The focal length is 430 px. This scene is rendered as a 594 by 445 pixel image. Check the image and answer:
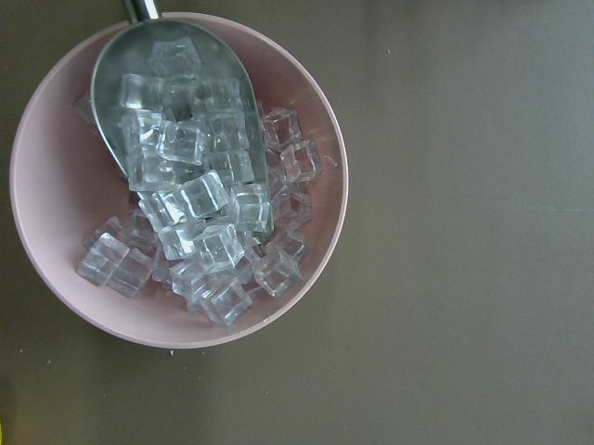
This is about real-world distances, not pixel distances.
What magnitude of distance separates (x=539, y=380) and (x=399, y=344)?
122 mm

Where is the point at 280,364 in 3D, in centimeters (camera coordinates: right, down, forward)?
(-1.4, 11.8, 35.3)

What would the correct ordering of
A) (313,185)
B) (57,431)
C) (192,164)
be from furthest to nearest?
(57,431) > (313,185) > (192,164)

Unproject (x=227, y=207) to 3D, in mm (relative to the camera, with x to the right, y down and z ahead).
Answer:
(-43, -9, 265)

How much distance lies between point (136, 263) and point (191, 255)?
52mm

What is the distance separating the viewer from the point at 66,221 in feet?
0.94

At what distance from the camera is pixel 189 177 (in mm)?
267

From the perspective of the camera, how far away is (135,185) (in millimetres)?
263

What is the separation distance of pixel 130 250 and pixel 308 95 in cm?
15.7

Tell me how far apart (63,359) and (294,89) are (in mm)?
281

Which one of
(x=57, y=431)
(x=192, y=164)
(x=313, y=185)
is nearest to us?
(x=192, y=164)

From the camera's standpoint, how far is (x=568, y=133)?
0.36 metres

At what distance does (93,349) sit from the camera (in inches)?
13.71

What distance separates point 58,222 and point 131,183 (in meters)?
0.06

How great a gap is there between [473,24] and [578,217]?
0.18 m

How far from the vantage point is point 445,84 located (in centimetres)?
35.8

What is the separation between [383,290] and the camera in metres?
0.35

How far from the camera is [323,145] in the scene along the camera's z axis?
28.8 cm

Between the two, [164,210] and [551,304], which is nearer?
[164,210]

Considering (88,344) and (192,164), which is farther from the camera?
(88,344)

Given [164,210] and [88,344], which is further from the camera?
[88,344]

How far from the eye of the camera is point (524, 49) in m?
0.36

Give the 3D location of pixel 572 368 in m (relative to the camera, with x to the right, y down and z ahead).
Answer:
(0.230, 0.124, 0.359)
